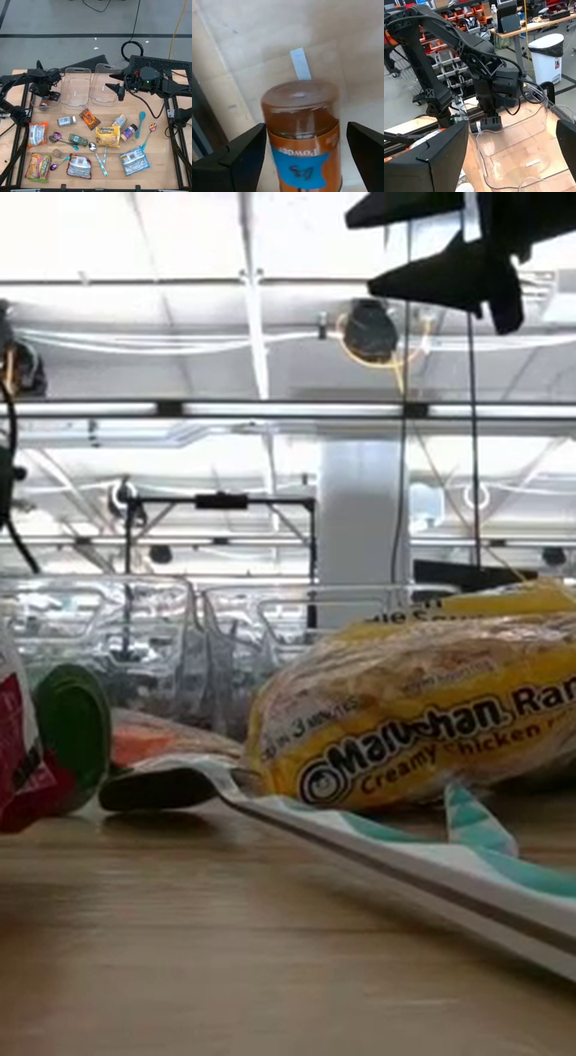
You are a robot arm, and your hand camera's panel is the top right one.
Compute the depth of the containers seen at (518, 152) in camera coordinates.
498mm
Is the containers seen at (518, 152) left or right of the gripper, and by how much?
56mm to the right
